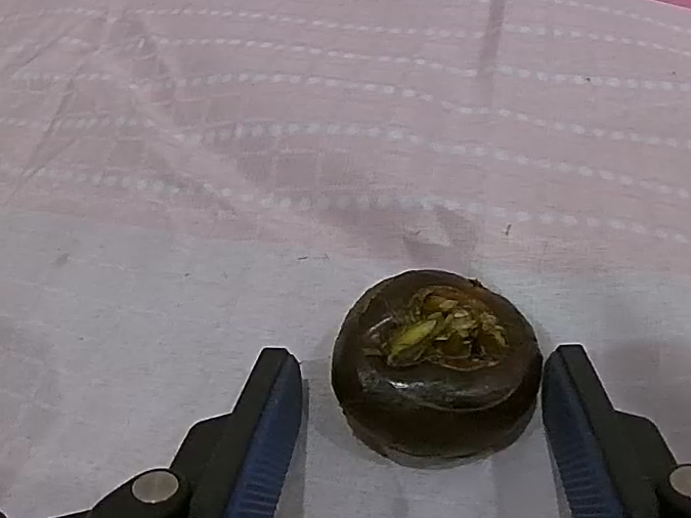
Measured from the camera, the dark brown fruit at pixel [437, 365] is 4 in away.
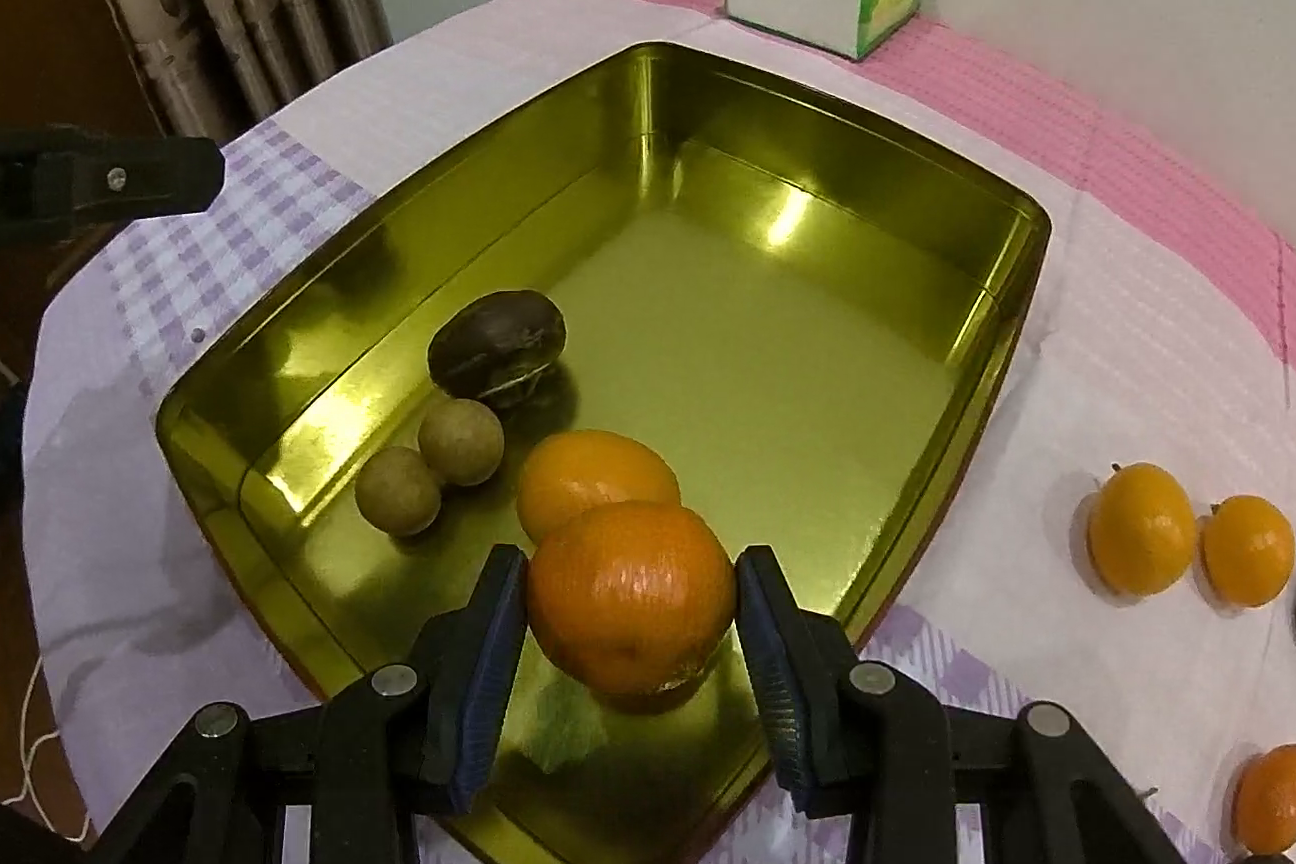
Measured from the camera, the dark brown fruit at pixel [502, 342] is 6 in away.
